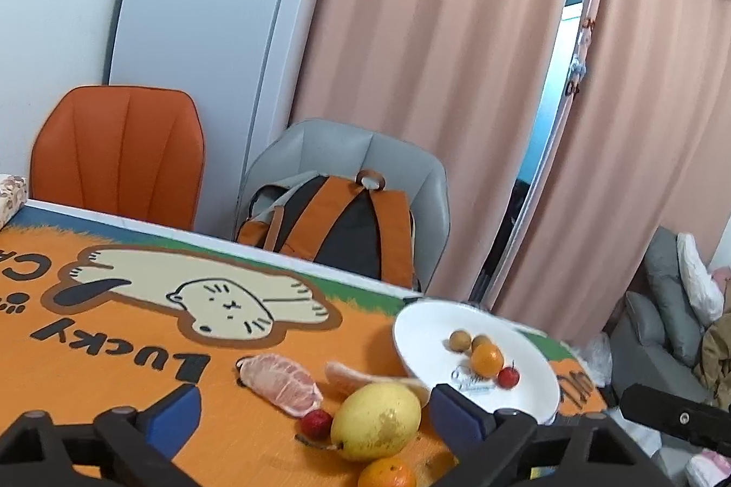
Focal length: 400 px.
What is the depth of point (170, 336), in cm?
37.9
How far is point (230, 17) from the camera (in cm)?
88.4
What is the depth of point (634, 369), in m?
1.423
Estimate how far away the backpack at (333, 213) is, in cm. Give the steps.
Actual size ≈ 34.7 cm
Endpoints: (256, 193), (413, 235)
Apparent size = √((413 − 256)² + (235 − 193)²) = 163 px
Depth = focal length × actual size ÷ apparent size = 400 × 34.7 ÷ 163 = 85.2 cm
